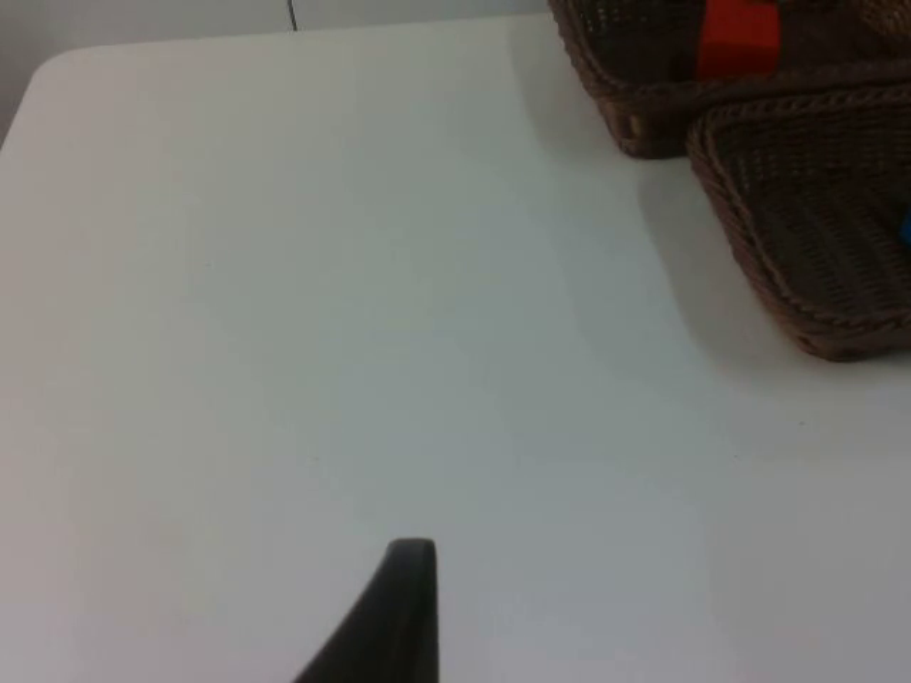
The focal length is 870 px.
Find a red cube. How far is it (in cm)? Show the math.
Pixel: (740, 36)
Edge pixels: (701, 40), (779, 40)
Apparent span = 779 - 701 = 78 px
Actual span ≈ 5.1 cm
Distance = focal length * actual span / apparent span = 870 * 5.1 / 78 = 56.9 cm
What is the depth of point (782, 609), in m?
0.41
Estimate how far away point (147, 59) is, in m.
0.72
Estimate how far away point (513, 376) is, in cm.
49.9
